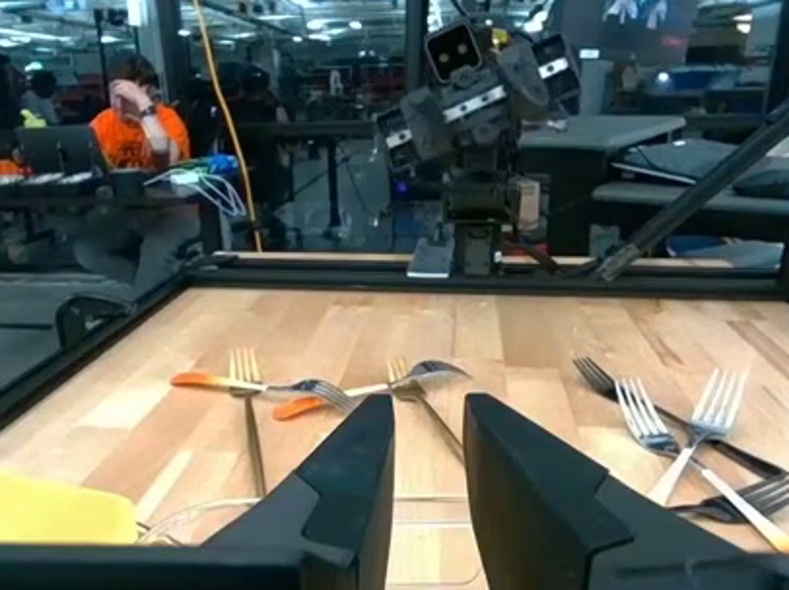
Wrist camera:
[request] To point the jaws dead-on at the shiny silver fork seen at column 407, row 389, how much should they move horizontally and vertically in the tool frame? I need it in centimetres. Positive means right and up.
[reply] [2.1, -18.4]
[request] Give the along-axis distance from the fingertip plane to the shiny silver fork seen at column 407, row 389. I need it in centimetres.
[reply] 37.0
